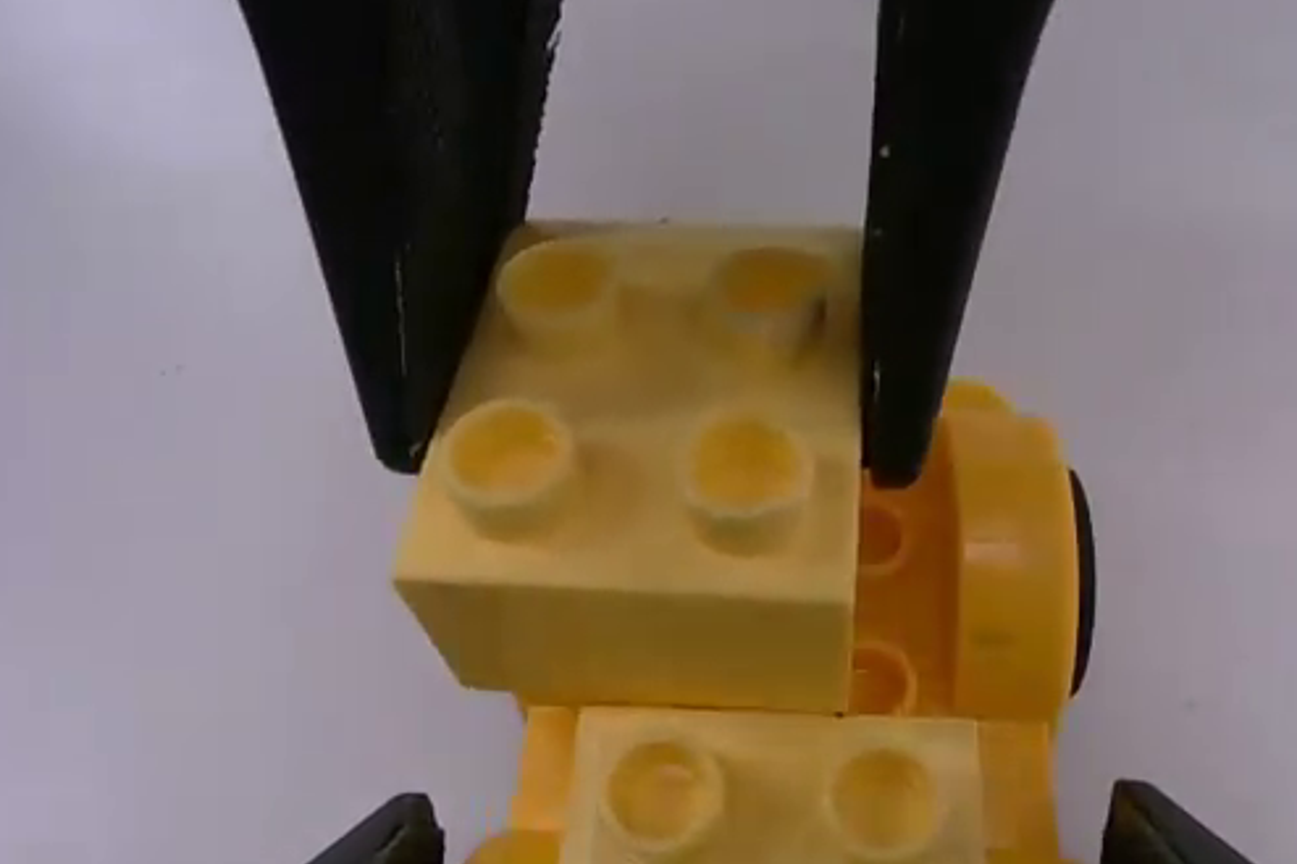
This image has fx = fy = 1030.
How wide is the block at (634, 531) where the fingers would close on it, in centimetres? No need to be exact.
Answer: 3
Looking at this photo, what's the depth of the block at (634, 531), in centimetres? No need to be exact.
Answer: 7
